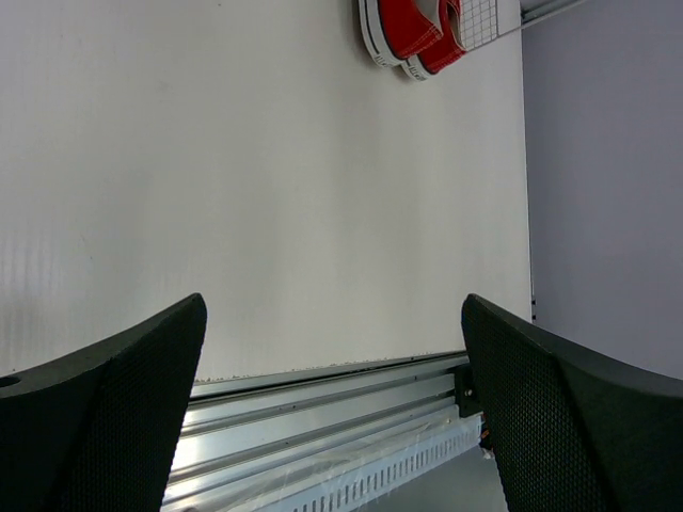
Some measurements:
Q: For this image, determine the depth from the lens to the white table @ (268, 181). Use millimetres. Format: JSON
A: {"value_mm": 370}
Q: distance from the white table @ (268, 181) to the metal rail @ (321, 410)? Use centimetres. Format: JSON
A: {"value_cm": 21.8}
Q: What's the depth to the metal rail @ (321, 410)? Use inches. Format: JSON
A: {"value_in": 15.6}
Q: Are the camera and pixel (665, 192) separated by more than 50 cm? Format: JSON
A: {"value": true}
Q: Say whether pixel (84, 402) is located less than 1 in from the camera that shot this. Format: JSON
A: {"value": false}
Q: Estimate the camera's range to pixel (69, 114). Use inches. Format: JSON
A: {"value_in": 10.3}
